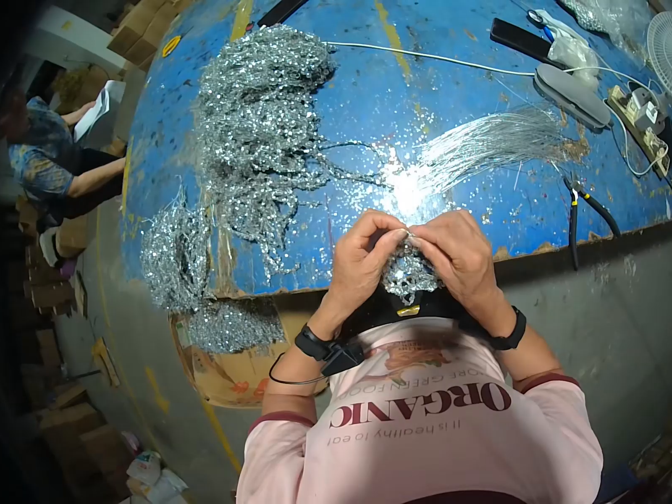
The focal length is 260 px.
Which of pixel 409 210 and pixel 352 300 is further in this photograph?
pixel 409 210

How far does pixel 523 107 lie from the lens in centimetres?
28.4

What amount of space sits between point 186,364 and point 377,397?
1.317m

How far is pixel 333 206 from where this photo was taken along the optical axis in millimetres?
379

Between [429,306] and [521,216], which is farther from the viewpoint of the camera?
[429,306]

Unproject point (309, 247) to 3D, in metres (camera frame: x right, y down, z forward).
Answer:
(-0.041, -0.007, 0.389)

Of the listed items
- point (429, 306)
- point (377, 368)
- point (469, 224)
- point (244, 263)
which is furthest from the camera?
point (429, 306)

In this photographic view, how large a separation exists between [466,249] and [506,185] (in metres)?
0.167

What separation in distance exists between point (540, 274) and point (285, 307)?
104.6cm

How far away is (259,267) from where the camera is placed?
0.412 metres

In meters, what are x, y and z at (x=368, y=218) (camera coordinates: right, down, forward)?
(0.035, -0.037, 0.276)

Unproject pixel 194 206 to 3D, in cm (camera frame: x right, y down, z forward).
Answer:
(-28.6, -9.0, 45.9)

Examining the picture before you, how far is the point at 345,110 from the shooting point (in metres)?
0.372

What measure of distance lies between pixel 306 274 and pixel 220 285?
180mm

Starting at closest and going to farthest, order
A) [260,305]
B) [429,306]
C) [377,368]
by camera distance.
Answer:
[377,368]
[429,306]
[260,305]

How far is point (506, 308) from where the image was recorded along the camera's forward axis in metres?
0.260

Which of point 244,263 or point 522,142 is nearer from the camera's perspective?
point 522,142

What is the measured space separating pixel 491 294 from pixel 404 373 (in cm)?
13.8

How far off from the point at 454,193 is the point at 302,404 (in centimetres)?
38.4

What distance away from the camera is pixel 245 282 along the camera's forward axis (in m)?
0.418

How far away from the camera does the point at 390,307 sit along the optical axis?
56.6cm

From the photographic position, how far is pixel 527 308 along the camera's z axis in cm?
88.0

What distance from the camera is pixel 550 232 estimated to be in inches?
10.99
